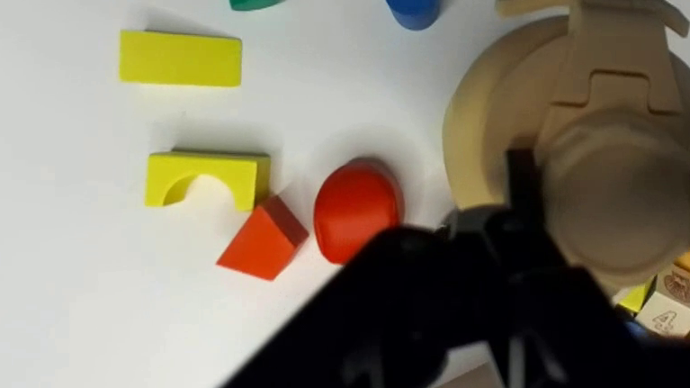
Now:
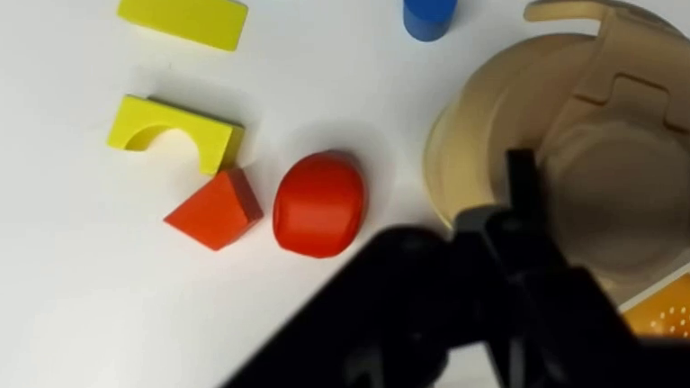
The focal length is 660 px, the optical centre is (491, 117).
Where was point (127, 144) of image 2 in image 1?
[164, 200]
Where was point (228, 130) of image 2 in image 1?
[253, 164]
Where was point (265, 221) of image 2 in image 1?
[311, 241]
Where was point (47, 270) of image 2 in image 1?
[127, 329]
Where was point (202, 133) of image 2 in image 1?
[230, 174]
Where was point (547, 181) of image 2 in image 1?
moved
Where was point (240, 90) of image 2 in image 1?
[256, 121]
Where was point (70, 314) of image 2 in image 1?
[159, 364]
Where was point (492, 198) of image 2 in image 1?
moved
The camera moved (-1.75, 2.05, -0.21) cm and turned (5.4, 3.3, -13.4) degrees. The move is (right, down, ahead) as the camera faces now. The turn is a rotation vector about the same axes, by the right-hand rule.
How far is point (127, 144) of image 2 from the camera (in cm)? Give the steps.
In image 1: (164, 200)
Lens distortion: small
Without the rotation = (164, 200) rotated by (-5.4, -3.3, 13.4) degrees = (93, 181)
Shift in y = 181 - 144 = 37 px
Pixels from centre = 181 - 117 = 64 px
Depth = (focal length × move down - pixels from centre × move ahead) / shift = (660 × 2.05 - 64 × (-0.21)) / 37 = (1353 - (-13.44)) / 37 = 1366.44 / 37 = 36.9 cm
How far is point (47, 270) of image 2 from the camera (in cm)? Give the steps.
In image 1: (127, 329)
Lens distortion: small
Without the rotation = (127, 329) rotated by (-5.4, -3.3, 13.4) degrees = (14, 306)
Shift in y = 306 - 270 = 36 px
Pixels from centre = 306 - 117 = 189 px
Depth = (focal length × move down - pixels from centre × move ahead) / shift = (660 × 2.05 - 189 × (-0.21)) / 36 = (1353 - (-39.69)) / 36 = 1392.69 / 36 = 38.7 cm
